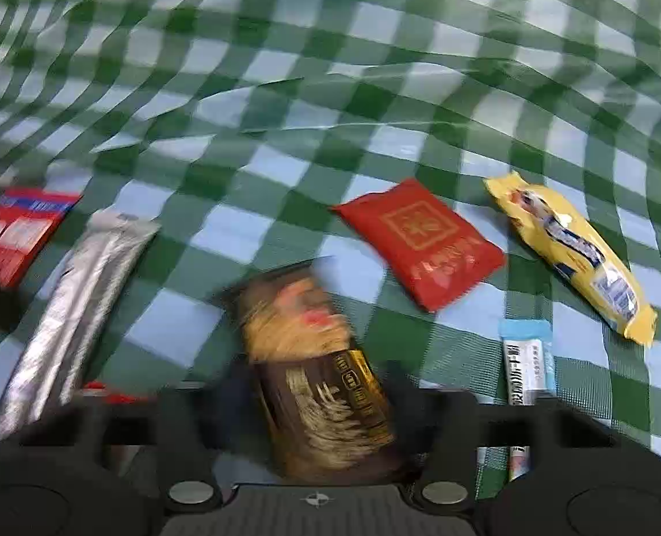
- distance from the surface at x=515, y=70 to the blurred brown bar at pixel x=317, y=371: 24.2 cm.
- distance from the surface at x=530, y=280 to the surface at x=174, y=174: 19.1 cm.
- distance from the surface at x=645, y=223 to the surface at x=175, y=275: 28.8 cm.
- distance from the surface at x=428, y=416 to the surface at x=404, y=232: 12.5 cm.
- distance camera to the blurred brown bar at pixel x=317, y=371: 12.8 cm.
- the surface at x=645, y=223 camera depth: 23.3 cm.
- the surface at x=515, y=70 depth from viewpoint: 24.9 cm.
